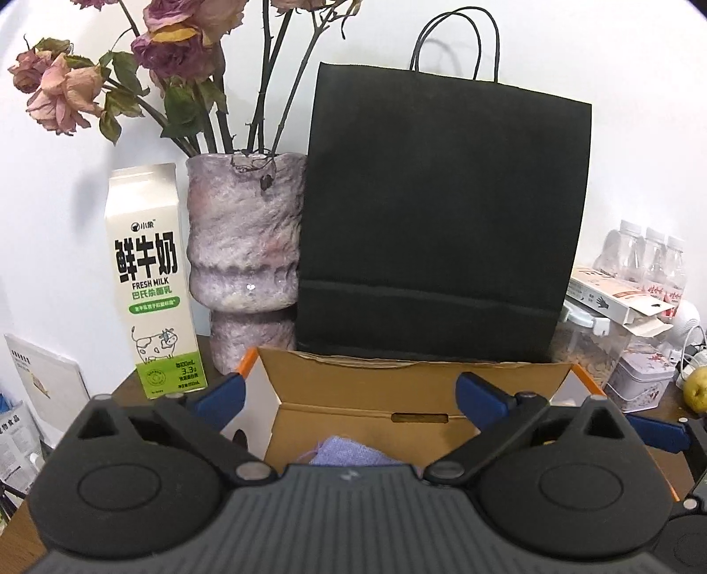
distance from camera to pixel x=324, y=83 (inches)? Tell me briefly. Roughly 9.4 inches from the viewpoint.
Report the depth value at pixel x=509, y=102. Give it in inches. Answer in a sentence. The depth is 8.7 inches.
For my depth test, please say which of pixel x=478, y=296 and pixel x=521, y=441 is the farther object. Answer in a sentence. Pixel x=478, y=296 is further away.
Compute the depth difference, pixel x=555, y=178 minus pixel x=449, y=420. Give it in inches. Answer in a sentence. Depth difference is -3.0 inches.
